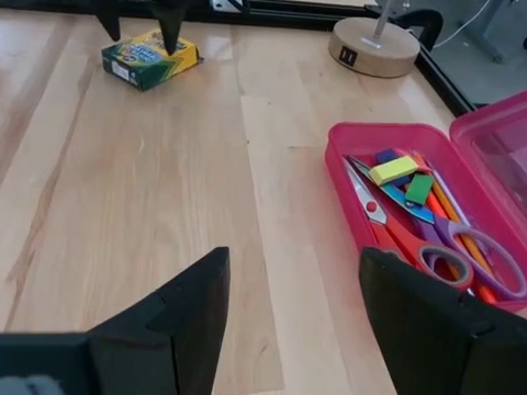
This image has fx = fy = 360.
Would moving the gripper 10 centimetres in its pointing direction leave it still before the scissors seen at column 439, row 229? yes
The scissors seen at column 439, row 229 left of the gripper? no
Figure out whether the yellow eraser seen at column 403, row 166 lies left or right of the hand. I'd say right.
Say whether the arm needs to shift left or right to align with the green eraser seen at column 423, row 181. Looks like right.
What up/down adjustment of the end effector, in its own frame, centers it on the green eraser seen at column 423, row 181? You'd move 5.5 centimetres down.
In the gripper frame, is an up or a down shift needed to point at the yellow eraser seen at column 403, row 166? Shift down.
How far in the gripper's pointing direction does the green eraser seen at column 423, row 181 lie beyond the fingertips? Close to 25.5 centimetres.
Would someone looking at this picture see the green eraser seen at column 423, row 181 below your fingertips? No.
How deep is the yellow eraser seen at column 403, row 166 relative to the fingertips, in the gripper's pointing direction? Something like 26.7 centimetres.
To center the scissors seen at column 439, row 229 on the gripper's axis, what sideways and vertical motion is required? You'd move 15.6 centimetres right and 8.5 centimetres down.
